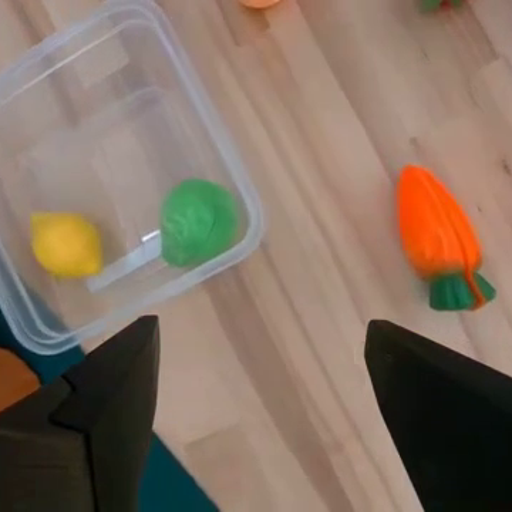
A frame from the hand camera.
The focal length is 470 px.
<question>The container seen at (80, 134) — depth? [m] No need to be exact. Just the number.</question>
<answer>0.34</answer>
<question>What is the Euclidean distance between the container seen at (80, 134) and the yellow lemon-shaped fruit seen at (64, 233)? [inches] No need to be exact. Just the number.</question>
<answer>3</answer>
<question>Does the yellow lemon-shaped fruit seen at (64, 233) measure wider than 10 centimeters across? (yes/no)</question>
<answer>No</answer>
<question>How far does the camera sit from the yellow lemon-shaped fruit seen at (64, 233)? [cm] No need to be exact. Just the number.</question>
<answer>30</answer>
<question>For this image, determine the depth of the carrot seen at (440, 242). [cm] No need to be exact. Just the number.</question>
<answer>27</answer>
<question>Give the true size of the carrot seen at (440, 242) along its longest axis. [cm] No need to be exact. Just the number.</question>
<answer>9</answer>
